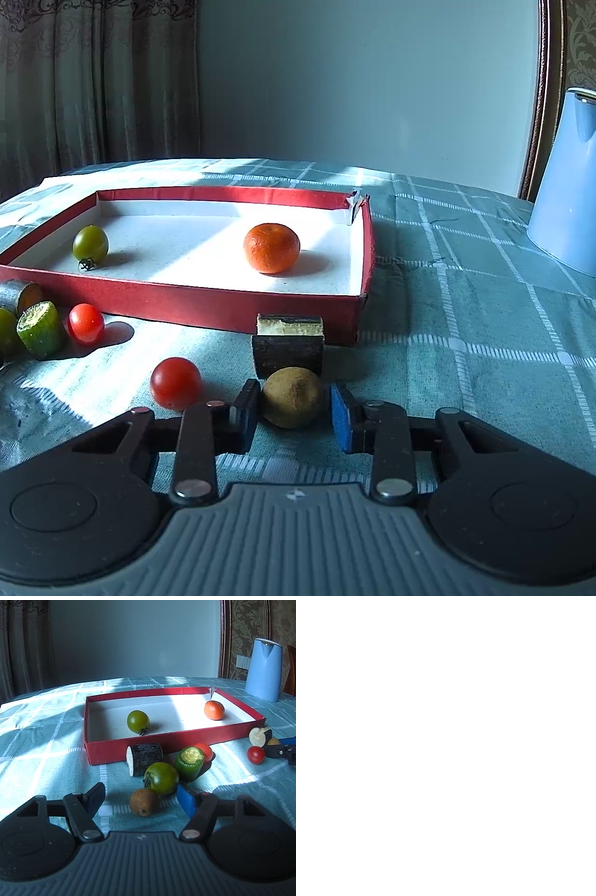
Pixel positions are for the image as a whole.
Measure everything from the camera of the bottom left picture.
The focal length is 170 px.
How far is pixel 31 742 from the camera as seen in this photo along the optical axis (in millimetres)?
244

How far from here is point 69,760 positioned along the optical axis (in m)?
0.207

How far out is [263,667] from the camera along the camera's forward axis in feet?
1.499

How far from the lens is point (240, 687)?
1.977ft

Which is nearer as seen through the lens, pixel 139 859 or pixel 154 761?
pixel 139 859

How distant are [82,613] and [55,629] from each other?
242mm

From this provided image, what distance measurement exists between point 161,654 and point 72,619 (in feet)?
2.346

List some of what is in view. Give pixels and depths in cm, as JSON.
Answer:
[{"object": "brown fruit", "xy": [143, 801], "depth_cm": 13.7}, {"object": "large green tomato", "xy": [161, 779], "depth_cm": 15.6}, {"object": "blue kettle", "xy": [263, 669], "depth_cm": 46.0}, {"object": "red box", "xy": [123, 749], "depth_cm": 20.0}, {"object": "orange", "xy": [214, 710], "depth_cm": 30.5}]

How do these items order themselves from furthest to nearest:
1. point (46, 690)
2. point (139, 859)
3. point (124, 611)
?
point (124, 611)
point (46, 690)
point (139, 859)

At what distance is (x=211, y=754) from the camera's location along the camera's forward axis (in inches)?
8.15

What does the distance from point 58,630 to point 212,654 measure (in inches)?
44.83

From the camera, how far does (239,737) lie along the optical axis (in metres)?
0.258

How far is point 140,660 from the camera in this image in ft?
3.490

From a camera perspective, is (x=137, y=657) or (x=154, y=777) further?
(x=137, y=657)

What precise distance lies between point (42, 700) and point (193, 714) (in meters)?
0.435

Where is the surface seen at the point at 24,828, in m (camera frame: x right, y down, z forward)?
(-0.053, 0.035, 0.053)

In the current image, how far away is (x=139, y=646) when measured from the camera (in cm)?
100.6

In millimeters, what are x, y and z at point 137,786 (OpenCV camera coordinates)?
(-11, 42, 180)
